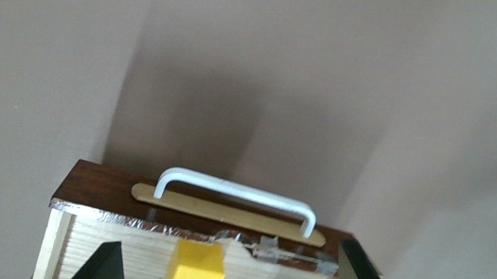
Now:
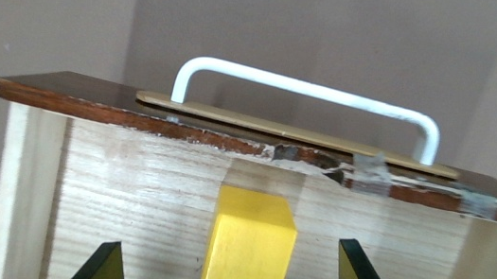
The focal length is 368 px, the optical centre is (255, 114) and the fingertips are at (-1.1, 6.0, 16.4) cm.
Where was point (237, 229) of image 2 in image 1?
[188, 273]
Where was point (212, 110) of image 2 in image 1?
[179, 203]
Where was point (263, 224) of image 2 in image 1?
[204, 271]
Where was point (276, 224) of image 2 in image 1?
[212, 270]
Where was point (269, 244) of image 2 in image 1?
out of view
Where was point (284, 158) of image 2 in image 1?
[220, 237]
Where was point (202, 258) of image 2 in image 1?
out of view
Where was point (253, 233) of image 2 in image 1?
[197, 275]
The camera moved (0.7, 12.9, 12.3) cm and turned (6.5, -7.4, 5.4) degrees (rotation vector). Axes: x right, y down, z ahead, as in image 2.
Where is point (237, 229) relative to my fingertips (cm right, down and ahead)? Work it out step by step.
Same point in image 1: (188, 273)
Lens distortion: small
With the camera's turn undone = (188, 273) rotated by (-6.5, 7.4, -5.4) degrees = (252, 327)
Shift in y = 327 - 229 = 98 px
Pixels from centre = 327 - 114 = 213 px
Depth = (focal length * move down - pixels from centre * move ahead) / shift = (368 * 12.9 - 213 * 12.3) / 98 = (4747.2 - 2619.9) / 98 = 2127.3 / 98 = 21.7 cm
Right of the camera = (x - centre x) * depth / focal length = (237 - 255) * 21.7 / 368 = -1.1 cm
Down from the camera = (y - centre y) * depth / focal length = (229 - 114) * 21.7 / 368 = 6.8 cm
From the fingertips = (right, down, depth) - fingertips = (-1.1, 6.8, 21.7) - (-1.1, 6.0, 16.4) = (0.0, 0.8, 5.3) cm
Is that point where the fingertips would close? no
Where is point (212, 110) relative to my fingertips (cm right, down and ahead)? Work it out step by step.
Same point in image 1: (179, 203)
Lens distortion: small
With the camera's turn undone = (179, 203) rotated by (-6.5, 7.4, -5.4) degrees = (237, 251)
Shift in y = 251 - 110 = 141 px
Pixels from centre = 251 - 114 = 137 px
Depth = (focal length * move down - pixels from centre * move ahead) / shift = (368 * 12.9 - 137 * 12.3) / 141 = (4747.2 - 1685.1) / 141 = 3062.1 / 141 = 21.7 cm
Right of the camera = (x - centre x) * depth / focal length = (212 - 255) * 21.7 / 368 = -2.5 cm
Down from the camera = (y - centre y) * depth / focal length = (110 - 114) * 21.7 / 368 = -0.2 cm
From the fingertips = (right, down, depth) - fingertips = (-2.5, -0.2, 21.7) - (-1.1, 6.0, 16.4) = (-1.4, -6.2, 5.3) cm
Is that point where the fingertips would close? no
